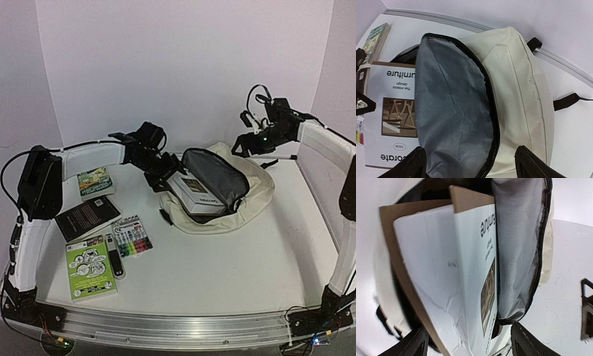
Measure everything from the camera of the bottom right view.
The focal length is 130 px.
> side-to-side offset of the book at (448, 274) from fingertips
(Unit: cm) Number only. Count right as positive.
-1.2
